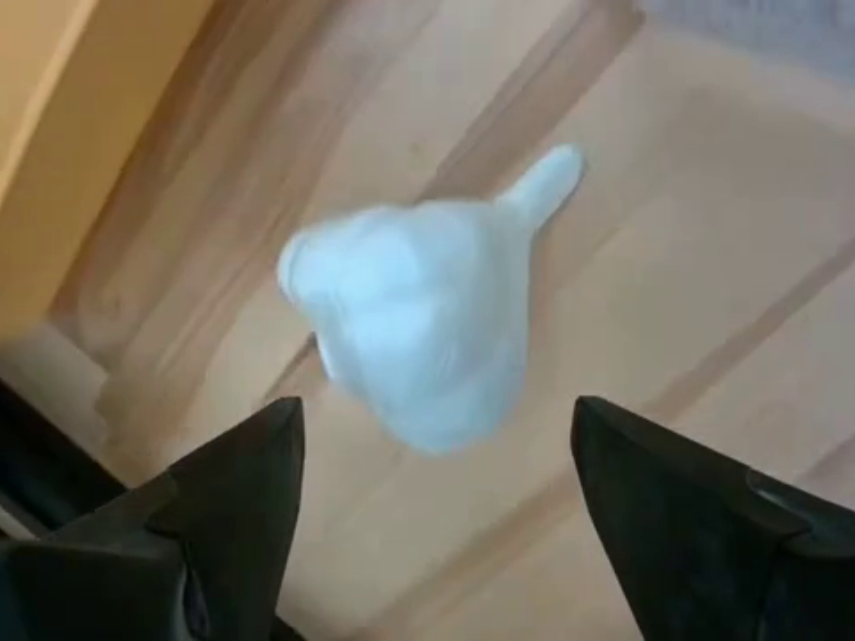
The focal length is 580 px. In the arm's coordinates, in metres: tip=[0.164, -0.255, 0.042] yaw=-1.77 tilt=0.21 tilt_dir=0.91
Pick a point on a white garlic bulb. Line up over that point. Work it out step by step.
White garlic bulb: pixel (424, 321)
Where the gripper would land: (459, 346)
Offset right in the image: about -0.003 m
Offset up in the image: about 0.020 m
Image right, in the arm's axes = (cos(yaw), sin(yaw)) = (cos(-1.77), sin(-1.77)) = (-0.198, -0.980)
Image up, in the arm's axes = (-sin(yaw), cos(yaw)) = (0.980, -0.198)
Move = offset right * image right + offset up * image up = -0.003 * (-0.198, -0.980) + 0.020 * (0.980, -0.198) = (0.020, -0.001) m
Target = tip + move = (0.164, -0.255) + (0.020, -0.001) = (0.184, -0.256) m
Distance to move = sqrt(0.020^2 + (-0.001)^2) = 0.02002 m
Lined up before the move (within 0.02 m)? 0.02002 >= 0.02, so no
